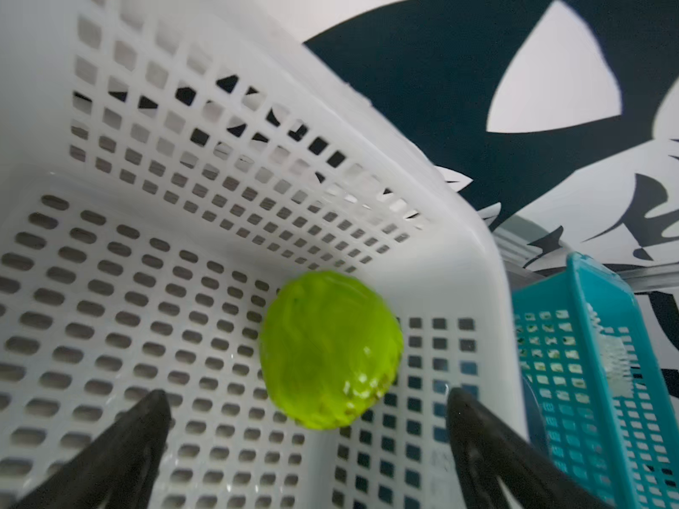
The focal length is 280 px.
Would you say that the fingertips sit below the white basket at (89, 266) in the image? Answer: yes
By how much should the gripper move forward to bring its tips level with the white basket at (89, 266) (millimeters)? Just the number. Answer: 53
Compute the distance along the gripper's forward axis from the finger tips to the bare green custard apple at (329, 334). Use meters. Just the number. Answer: 0.035
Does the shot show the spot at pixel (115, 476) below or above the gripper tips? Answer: below
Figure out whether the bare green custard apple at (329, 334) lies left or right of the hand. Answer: right
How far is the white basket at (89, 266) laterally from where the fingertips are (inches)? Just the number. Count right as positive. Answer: -3.9
